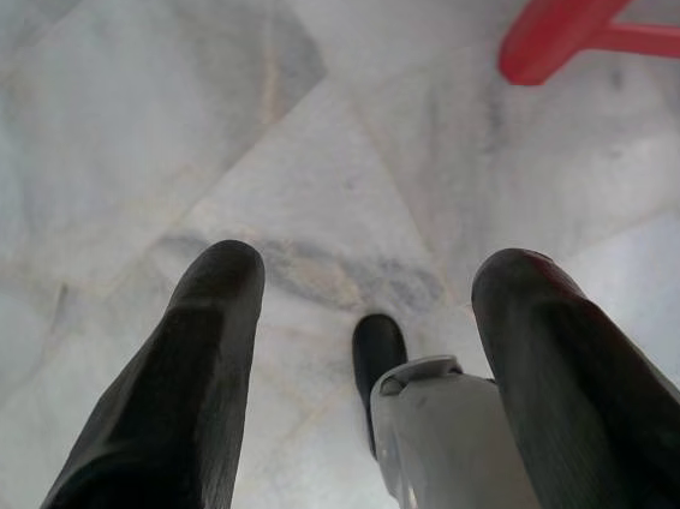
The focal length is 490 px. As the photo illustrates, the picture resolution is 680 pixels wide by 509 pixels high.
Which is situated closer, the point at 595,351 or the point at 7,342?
the point at 595,351

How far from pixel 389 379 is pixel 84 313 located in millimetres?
444

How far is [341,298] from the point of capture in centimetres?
66.7

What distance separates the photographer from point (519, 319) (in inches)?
3.28

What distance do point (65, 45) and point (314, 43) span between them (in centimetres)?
36.5

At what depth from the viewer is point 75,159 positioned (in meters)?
0.694

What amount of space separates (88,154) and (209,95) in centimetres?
19.5

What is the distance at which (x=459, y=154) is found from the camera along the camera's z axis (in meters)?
0.672

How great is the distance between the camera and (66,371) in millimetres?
676

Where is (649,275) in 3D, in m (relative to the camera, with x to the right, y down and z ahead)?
(0.419, 0.029, 0.662)

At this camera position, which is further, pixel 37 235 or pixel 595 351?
pixel 37 235

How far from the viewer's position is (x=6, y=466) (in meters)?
0.670

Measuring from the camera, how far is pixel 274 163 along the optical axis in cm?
68.1

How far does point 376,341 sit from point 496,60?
42.0cm

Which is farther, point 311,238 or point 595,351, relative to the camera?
point 311,238

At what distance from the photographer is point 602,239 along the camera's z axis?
0.664 meters

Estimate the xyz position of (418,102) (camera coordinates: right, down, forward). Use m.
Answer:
(0.108, -0.210, 0.676)

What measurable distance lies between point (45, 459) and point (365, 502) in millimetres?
450

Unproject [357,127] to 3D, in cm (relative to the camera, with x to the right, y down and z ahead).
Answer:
(2.3, -17.6, 67.8)

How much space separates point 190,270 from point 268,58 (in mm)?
664

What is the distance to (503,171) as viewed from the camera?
66.9 centimetres
